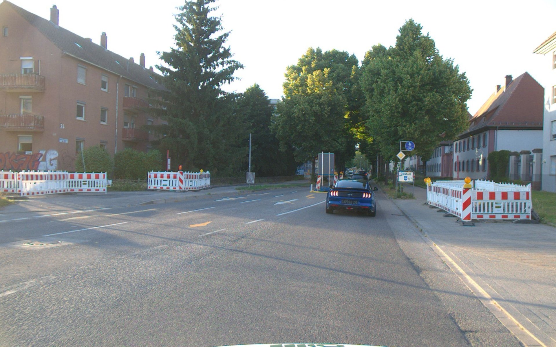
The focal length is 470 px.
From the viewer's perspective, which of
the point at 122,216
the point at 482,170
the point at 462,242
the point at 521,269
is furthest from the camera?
the point at 482,170

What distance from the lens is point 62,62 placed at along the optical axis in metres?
34.7

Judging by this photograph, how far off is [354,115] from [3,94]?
139 ft

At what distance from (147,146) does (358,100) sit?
28654mm

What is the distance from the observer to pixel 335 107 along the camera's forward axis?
54146 mm

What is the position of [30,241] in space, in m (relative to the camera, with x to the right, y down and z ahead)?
(-5.14, 1.37, 9.55)

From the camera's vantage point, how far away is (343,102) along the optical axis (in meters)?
53.0

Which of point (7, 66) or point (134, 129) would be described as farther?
point (134, 129)

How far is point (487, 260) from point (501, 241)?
2.67 meters

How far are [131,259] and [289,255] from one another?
110 inches

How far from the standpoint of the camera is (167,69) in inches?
1663

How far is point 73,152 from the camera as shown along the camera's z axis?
36376mm

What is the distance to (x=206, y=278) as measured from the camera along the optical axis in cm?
674

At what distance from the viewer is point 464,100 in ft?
98.3

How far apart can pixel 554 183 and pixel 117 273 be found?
3903 centimetres

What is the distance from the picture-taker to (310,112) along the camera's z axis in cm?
5159

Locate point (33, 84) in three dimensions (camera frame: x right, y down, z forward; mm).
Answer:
(-17984, -5929, 33769)

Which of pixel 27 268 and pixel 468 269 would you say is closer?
pixel 27 268

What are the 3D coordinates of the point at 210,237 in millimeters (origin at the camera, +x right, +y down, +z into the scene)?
(-1649, 1448, 10641)

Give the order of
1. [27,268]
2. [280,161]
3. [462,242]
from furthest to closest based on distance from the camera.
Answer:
1. [280,161]
2. [462,242]
3. [27,268]

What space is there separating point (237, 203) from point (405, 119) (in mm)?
14139

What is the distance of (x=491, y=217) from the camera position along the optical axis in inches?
615
